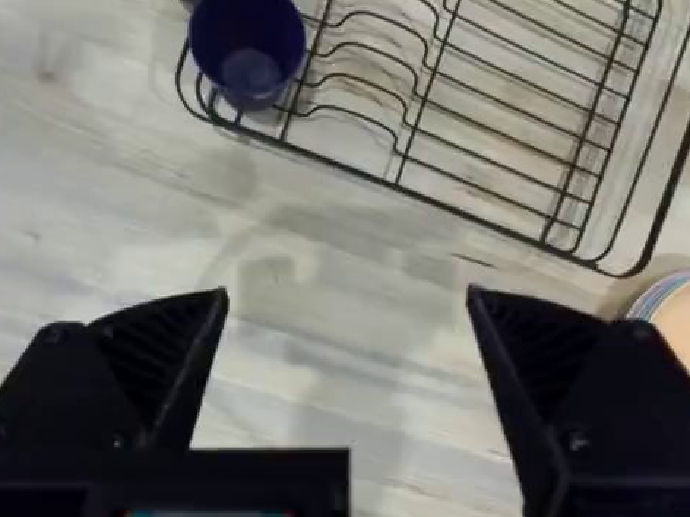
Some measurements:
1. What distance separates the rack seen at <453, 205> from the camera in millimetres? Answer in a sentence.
From the viewpoint of this photo, the rack seen at <453, 205> is 509 mm away.
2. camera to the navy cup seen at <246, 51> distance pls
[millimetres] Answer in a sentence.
The camera's distance to the navy cup seen at <246, 51> comes out to 442 mm.
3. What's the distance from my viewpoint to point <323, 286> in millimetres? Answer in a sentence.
Point <323, 286> sits 493 mm from the camera.
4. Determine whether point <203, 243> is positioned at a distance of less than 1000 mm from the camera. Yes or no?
Yes
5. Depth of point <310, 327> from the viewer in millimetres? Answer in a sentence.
The distance from the camera to point <310, 327> is 494 mm.
